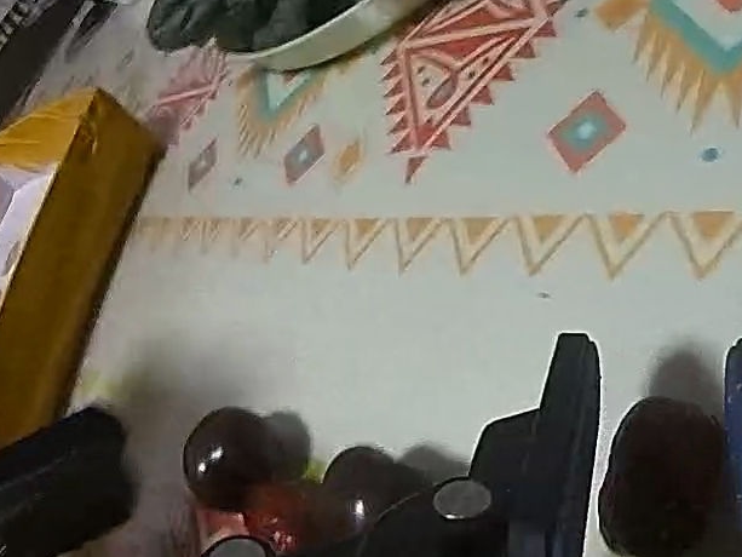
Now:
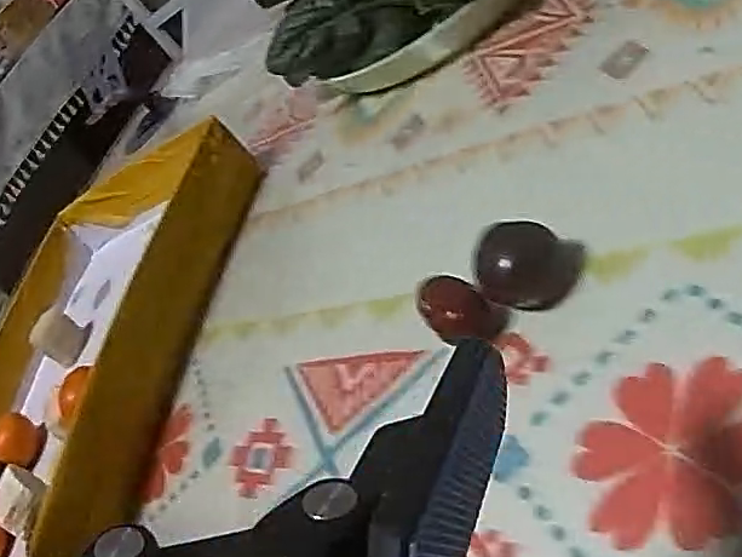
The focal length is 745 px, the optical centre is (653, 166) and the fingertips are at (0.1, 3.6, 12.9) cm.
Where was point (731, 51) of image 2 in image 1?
out of view
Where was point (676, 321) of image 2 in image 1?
out of view
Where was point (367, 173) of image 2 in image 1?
[251, 208]
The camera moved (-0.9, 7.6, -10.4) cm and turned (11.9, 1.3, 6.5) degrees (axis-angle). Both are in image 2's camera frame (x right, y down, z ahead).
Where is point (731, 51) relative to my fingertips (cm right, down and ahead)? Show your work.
Match in image 1: out of view, so can't triangulate
Depth by eye ~ 26.9 cm
Right of the camera = (x - centre x) * depth / focal length = (731 - 653) * 26.9 / 745 = 2.8 cm
Down from the camera = (y - centre y) * depth / focal length = (51 - 166) * 26.9 / 745 = -4.2 cm
From the fingertips = (right, down, depth) - fingertips = (2.8, -4.2, 26.9) - (0.1, 3.6, 12.9) = (2.7, -7.8, 14.0) cm
If I closed now, would that point be between the fingertips? no
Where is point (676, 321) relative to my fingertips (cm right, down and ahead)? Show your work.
Match in image 1: out of view, so can't triangulate
Depth by eye ~ 19.9 cm
Right of the camera = (x - centre x) * depth / focal length = (676 - 653) * 19.9 / 745 = 0.6 cm
Down from the camera = (y - centre y) * depth / focal length = (321 - 166) * 19.9 / 745 = 4.1 cm
From the fingertips = (right, down, depth) - fingertips = (0.6, 4.1, 19.9) - (0.1, 3.6, 12.9) = (0.5, 0.5, 7.0) cm
If I closed now, would that point be between the fingertips? no
